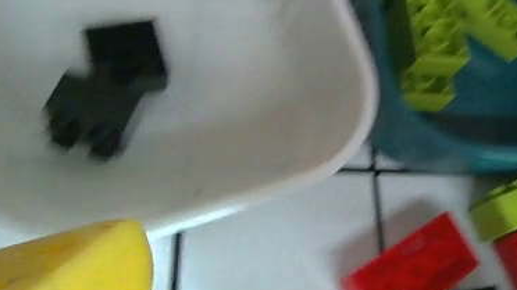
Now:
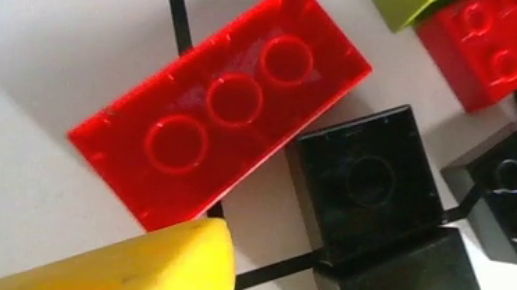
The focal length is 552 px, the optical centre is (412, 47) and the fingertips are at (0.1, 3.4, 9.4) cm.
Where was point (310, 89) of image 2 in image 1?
[450, 271]
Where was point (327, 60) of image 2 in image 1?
[459, 257]
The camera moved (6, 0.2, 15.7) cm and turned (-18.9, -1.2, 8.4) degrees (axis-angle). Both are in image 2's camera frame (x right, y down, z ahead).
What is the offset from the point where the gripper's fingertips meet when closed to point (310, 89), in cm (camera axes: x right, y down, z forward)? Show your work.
Same point in image 1: (450, 271)
Lens distortion: small
Corrected for the turn = (450, 271) rotated by (18.9, 1.2, -8.4) degrees = (476, 71)
Shift in x = 476 - 310 = 166 px
Pixels from centre = 476 - 412 = 64 px
Depth = (focal length * move right - pixels from centre * move ahead) / shift = (552 * 6 - 64 * 15.7) / 166 = (3312 - 1004.8) / 166 = 2307.2 / 166 = 13.9 cm
Right of the camera = (x - centre x) * depth / focal length = (310 - 412) * 13.9 / 552 = -2.6 cm
Down from the camera = (y - centre y) * depth / focal length = (89 - 47) * 13.9 / 552 = 1.1 cm
From the fingertips = (right, down, depth) - fingertips = (-2.6, 1.1, 13.9) - (0.1, 3.4, 9.4) = (-2.7, -2.3, 4.5) cm
Would closing now pinch that exact spot? no
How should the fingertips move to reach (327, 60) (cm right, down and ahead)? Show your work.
Same point in image 1: (459, 257)
Lens distortion: small
Corrected for the turn = (459, 257) rotated by (18.9, 1.2, -8.4) degrees = (483, 57)
Shift in x = 483 - 327 = 156 px
Pixels from centre = 483 - 412 = 71 px
Depth = (focal length * move right - pixels from centre * move ahead) / shift = (552 * 6 - 71 * 15.7) / 156 = (3312 - 1114.7) / 156 = 2197.3 / 156 = 14.1 cm
Right of the camera = (x - centre x) * depth / focal length = (327 - 412) * 14.1 / 552 = -2.2 cm
Down from the camera = (y - centre y) * depth / focal length = (60 - 47) * 14.1 / 552 = 0.3 cm
From the fingertips = (right, down, depth) - fingertips = (-2.2, 0.3, 14.1) - (0.1, 3.4, 9.4) = (-2.3, -3.1, 4.7) cm
Would closing now pinch that exact spot? no
